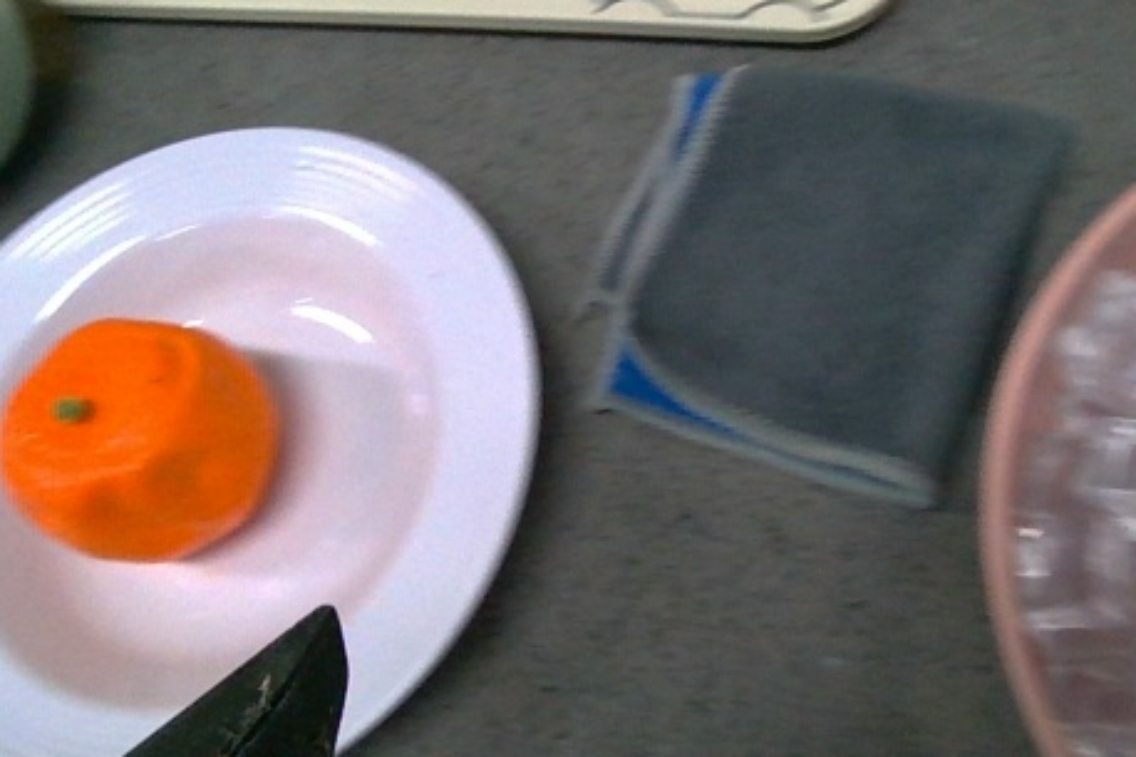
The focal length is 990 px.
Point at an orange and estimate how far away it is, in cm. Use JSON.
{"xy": [137, 438], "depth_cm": 27.1}
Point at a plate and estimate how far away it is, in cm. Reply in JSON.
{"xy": [33, 658], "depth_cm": 28.8}
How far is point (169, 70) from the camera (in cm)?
41.3
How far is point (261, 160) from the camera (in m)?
0.34
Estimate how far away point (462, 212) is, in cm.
31.6
